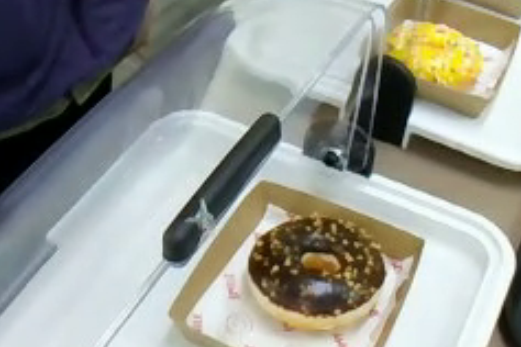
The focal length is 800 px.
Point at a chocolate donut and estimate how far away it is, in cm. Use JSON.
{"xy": [313, 269], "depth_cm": 53.3}
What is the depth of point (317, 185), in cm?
60.6
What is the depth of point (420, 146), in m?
0.67
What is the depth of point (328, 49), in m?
0.43
